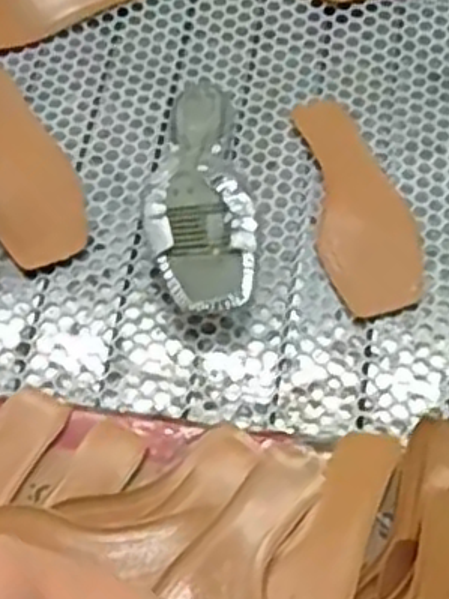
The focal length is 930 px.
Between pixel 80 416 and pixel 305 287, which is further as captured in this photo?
pixel 305 287

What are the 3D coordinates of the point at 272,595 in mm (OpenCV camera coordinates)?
(30, 186, 572)

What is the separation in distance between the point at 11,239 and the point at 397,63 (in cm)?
37.3

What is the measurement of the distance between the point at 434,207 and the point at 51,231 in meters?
0.314

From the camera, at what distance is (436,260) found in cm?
74.5

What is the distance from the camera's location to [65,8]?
33.96 inches

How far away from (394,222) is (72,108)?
0.980ft

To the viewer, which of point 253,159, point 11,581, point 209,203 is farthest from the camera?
point 253,159

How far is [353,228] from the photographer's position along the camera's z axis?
763 millimetres

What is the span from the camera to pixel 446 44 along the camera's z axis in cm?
84.4

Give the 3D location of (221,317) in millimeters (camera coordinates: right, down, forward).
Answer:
(-2, 14, 719)

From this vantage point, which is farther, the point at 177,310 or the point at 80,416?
the point at 177,310

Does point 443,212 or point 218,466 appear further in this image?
point 443,212

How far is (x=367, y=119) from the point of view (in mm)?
815

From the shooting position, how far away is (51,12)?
85.9 cm

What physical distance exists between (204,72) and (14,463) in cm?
39.6

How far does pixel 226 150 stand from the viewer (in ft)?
2.585

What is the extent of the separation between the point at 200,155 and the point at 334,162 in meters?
0.118

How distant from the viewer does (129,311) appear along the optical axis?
0.733 metres

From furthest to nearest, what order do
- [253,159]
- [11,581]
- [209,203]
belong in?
[253,159] > [209,203] > [11,581]

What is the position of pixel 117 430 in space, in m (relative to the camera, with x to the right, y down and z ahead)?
(-0.075, 0.092, 0.649)

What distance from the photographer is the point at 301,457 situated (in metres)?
0.634

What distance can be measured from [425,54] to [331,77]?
8.7 centimetres
